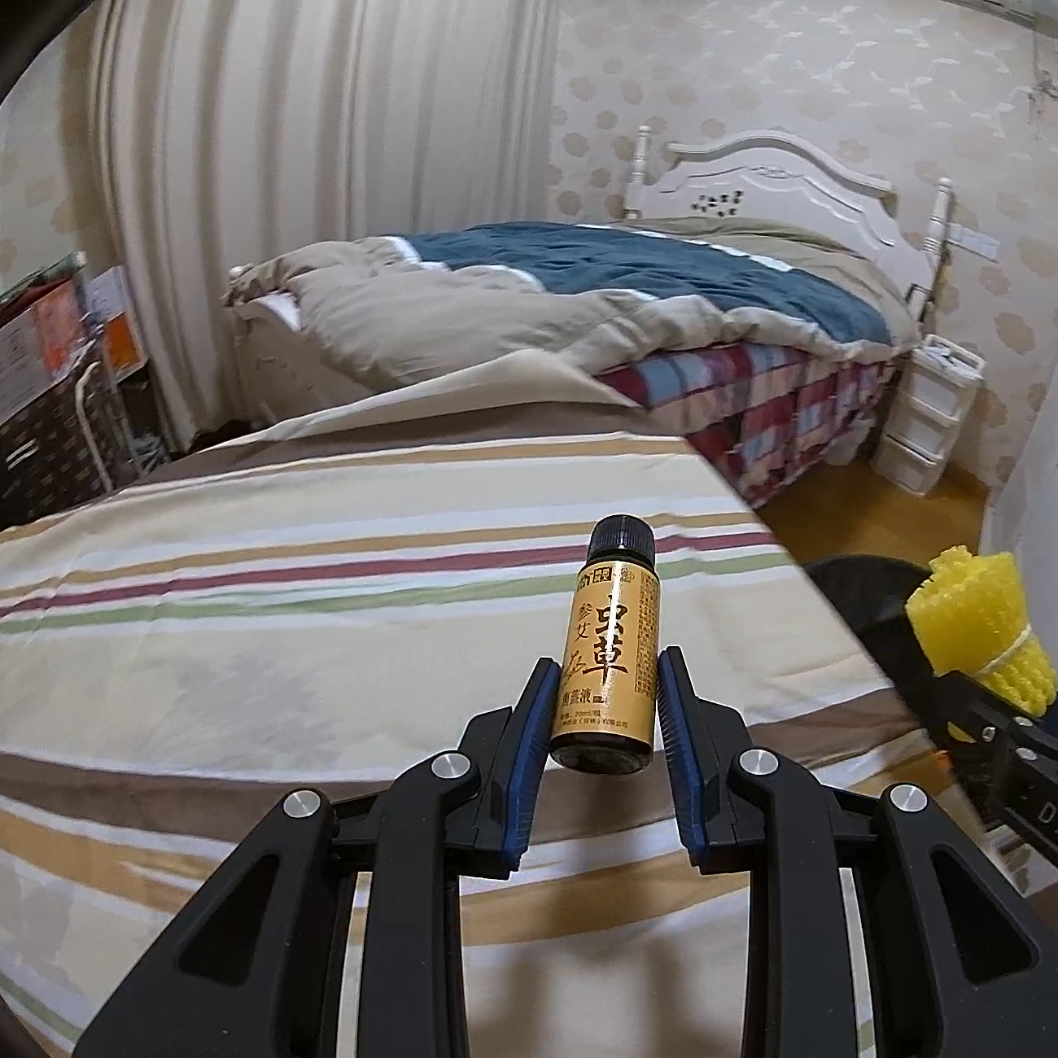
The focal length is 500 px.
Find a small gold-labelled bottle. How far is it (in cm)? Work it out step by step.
Location: (607, 652)
Endpoints: (565, 641), (658, 648)
Size in pixels = sqrt((658 - 565)^2 + (648 - 641)^2) = 93 px
Physical size: about 2.2 cm
Distance = focal length * physical size / size in pixels = 500 * 2.2 / 93 = 11.8 cm
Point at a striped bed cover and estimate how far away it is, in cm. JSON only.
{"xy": [276, 636], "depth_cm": 20.1}
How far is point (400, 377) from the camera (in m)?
0.444
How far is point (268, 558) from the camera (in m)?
0.239
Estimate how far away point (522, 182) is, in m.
1.915
